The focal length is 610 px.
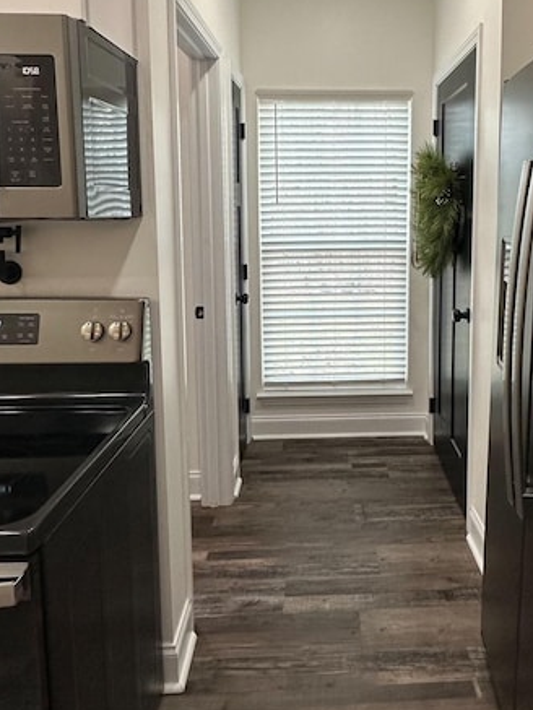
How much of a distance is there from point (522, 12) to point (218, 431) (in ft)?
7.42

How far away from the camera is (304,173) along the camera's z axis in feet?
11.6

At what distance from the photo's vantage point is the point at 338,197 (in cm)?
355

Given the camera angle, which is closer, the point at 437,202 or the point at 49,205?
the point at 49,205

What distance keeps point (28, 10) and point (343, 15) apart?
94.8 inches

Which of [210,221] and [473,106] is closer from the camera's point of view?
[473,106]

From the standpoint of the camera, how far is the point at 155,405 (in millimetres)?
1884

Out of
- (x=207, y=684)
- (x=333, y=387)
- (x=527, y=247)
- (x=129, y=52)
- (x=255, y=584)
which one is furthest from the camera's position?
(x=333, y=387)

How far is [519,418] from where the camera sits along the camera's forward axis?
1.36m

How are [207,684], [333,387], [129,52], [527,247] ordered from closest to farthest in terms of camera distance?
1. [527,247]
2. [129,52]
3. [207,684]
4. [333,387]

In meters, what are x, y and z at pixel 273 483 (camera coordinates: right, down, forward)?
(0.06, 0.65, 3.40)

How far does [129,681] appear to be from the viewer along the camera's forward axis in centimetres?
176

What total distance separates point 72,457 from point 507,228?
1.23 m

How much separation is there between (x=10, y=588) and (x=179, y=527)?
0.99 meters

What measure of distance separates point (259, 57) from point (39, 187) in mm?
2401

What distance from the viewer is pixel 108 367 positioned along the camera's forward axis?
5.86 ft

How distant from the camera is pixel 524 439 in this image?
1.39 m

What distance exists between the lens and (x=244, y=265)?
3.56 meters

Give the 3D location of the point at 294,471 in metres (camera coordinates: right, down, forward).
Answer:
(0.18, 0.61, 3.51)

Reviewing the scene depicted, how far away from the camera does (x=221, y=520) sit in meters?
3.10

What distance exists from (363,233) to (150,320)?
2.11 m

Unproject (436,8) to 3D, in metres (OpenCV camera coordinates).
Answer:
(0.95, -1.95, 3.11)

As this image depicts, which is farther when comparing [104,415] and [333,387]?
[333,387]
